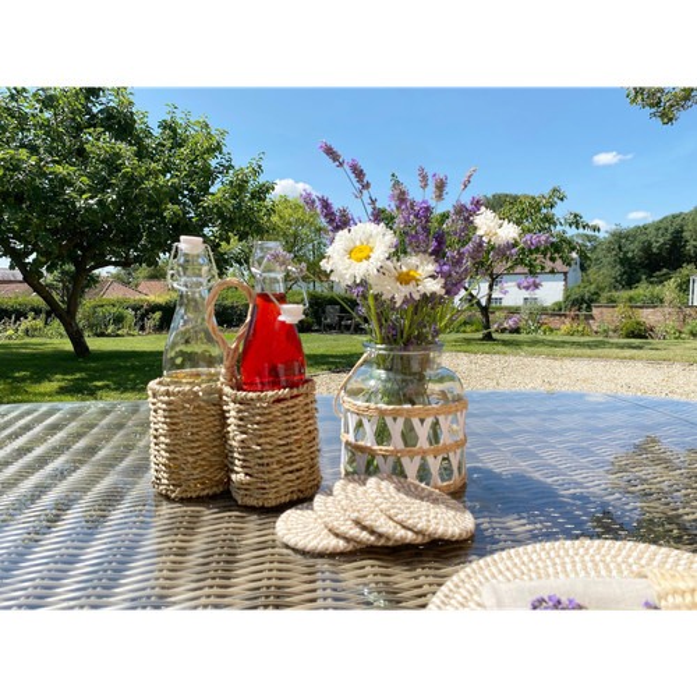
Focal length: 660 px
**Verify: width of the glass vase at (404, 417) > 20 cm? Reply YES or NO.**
NO

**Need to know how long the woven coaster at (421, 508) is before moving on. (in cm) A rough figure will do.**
10 cm end to end.

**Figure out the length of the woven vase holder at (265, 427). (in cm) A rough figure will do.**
Maybe 21 cm.

